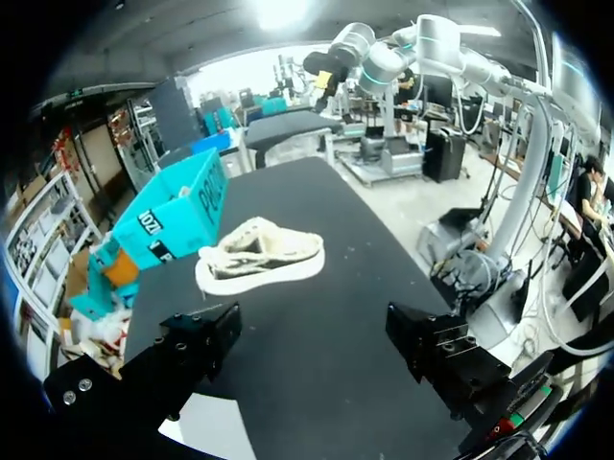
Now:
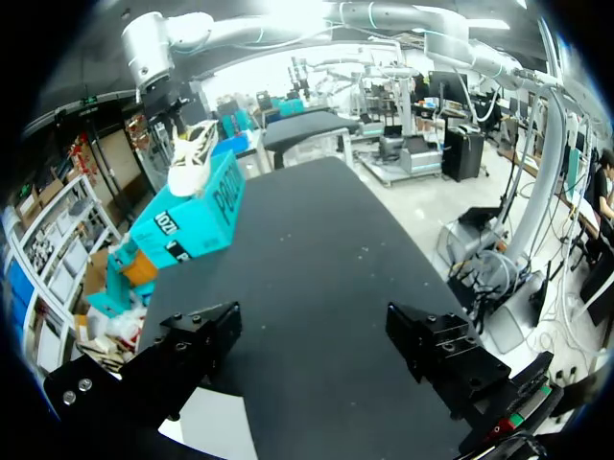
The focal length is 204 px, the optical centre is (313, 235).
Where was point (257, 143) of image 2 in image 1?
[239, 141]
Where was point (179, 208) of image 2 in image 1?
[164, 207]
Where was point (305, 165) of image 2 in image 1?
[288, 164]
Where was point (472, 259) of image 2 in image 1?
[453, 258]
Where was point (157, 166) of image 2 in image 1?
[138, 163]
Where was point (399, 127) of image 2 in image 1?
[381, 128]
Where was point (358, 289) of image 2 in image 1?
[346, 288]
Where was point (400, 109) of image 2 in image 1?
[383, 110]
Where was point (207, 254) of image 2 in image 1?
[191, 254]
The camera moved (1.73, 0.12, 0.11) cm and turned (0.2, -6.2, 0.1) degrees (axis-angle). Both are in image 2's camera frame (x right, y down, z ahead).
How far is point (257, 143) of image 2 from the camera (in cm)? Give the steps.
Same point in image 1: (239, 141)
Lens distortion: too large to triangulate
Estimated depth ≈ 144.2 cm
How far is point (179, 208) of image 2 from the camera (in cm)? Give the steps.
Same point in image 1: (164, 207)
Lens distortion: too large to triangulate
Estimated depth ≈ 39.7 cm
